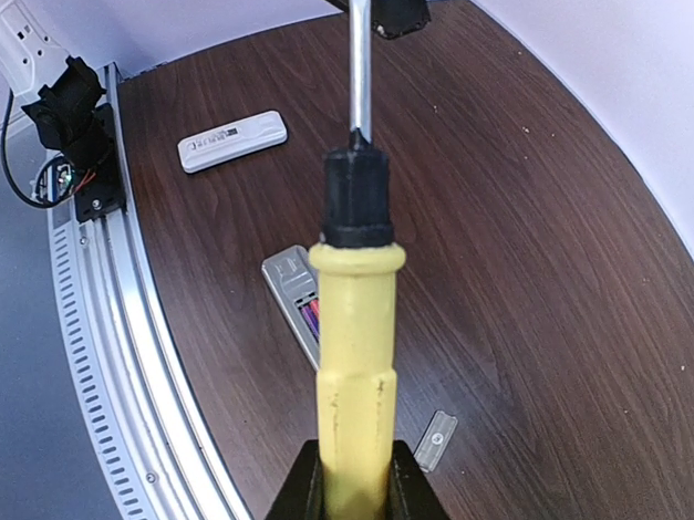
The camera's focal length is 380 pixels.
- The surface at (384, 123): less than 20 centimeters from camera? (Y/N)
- N
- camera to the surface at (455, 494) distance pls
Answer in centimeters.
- 30.1 centimeters
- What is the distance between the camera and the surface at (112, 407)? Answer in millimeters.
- 306 millimeters
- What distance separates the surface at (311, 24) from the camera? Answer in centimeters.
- 54.9 centimeters
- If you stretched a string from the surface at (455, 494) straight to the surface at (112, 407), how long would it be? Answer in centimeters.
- 34.7 centimeters
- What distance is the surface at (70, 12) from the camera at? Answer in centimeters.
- 37.8 centimeters
